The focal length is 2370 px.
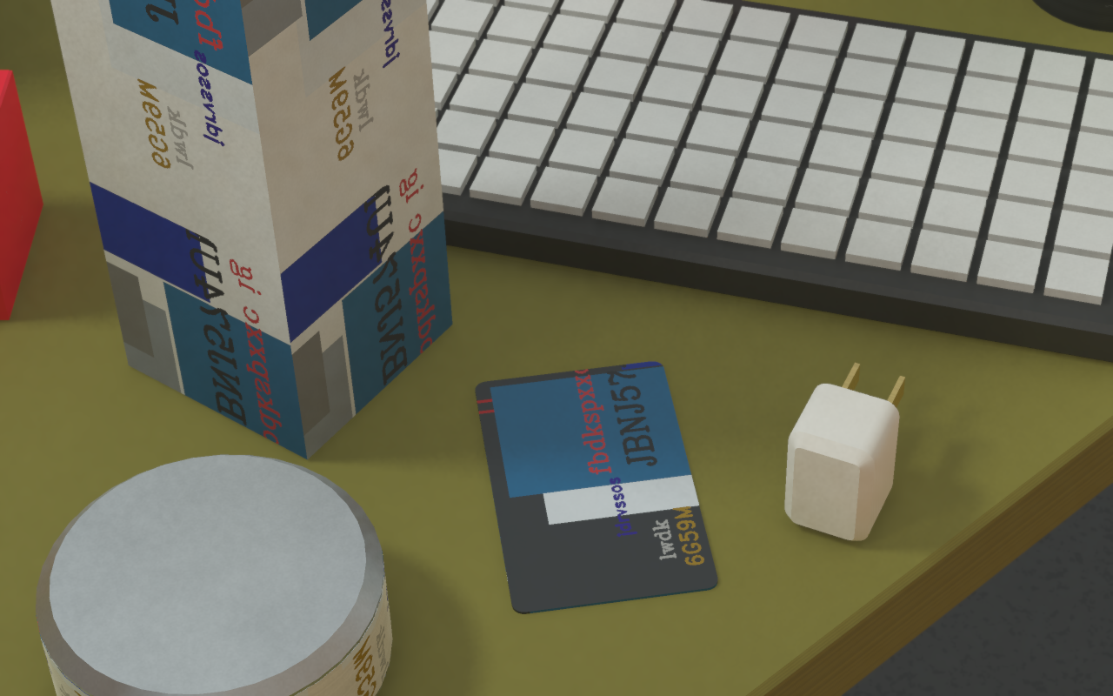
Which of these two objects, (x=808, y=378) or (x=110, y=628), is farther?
(x=808, y=378)

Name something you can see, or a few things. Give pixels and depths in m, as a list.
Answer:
- can (217, 586): 0.572 m
- keyboard (786, 159): 0.713 m

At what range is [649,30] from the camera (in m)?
0.76

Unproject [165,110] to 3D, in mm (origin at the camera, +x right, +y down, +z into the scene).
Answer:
(-97, -59, 590)

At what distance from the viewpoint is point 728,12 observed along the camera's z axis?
2.519 feet

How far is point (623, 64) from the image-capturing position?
2.458ft

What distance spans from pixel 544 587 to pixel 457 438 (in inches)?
2.38

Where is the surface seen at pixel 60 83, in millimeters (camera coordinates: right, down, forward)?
(-163, -87, 779)

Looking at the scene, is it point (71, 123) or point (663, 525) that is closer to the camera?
point (663, 525)

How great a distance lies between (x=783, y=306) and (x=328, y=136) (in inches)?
6.33

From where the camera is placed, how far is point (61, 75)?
2.566 ft

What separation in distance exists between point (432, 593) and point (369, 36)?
0.14 m

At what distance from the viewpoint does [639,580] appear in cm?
61.4

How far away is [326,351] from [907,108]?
208mm

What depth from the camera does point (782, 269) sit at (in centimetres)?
68.1

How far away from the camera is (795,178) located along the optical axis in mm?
710

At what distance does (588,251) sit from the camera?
2.285 ft

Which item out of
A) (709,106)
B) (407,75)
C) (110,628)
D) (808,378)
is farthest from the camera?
(709,106)
